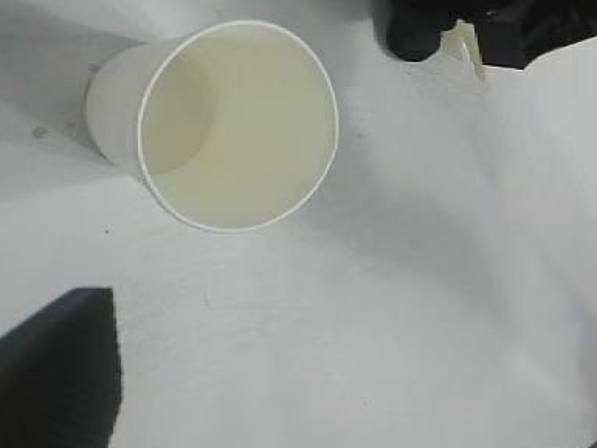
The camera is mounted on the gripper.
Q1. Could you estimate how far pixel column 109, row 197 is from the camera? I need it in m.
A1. about 0.319 m

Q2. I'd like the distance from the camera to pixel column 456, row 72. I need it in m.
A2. about 0.404 m

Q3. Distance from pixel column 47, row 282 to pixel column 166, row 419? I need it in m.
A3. about 0.082 m

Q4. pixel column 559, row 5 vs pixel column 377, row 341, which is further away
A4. pixel column 377, row 341

